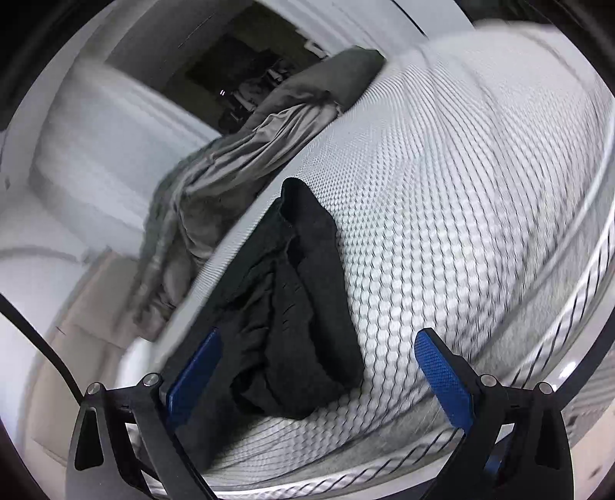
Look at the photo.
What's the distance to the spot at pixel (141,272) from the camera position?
about 73.0 cm
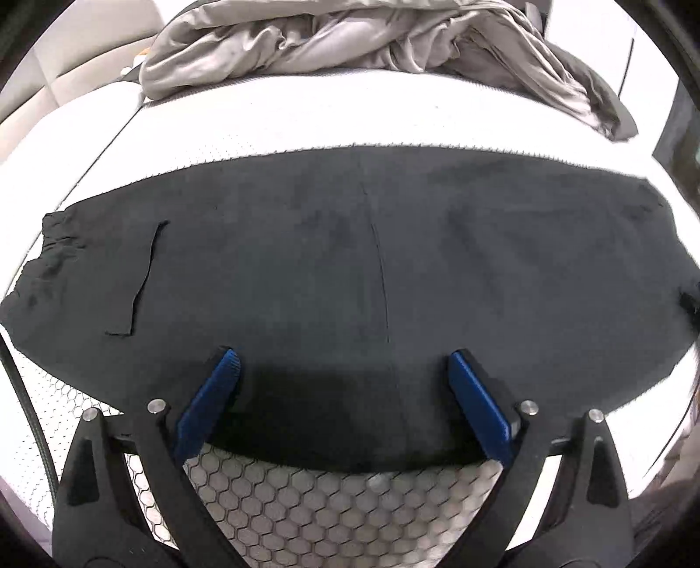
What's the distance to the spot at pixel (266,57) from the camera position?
about 36.3 cm
